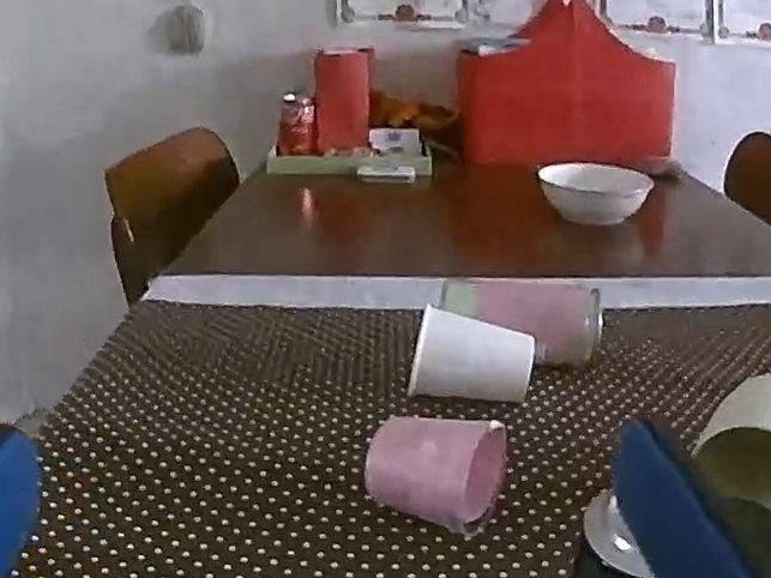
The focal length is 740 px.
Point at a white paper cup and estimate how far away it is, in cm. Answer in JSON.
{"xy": [471, 360], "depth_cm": 53.4}
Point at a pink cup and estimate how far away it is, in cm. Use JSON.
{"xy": [432, 468], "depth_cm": 39.9}
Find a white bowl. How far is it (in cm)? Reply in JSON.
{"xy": [591, 192], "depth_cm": 96.1}
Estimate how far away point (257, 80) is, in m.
1.562
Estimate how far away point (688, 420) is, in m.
0.503
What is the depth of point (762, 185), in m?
1.208
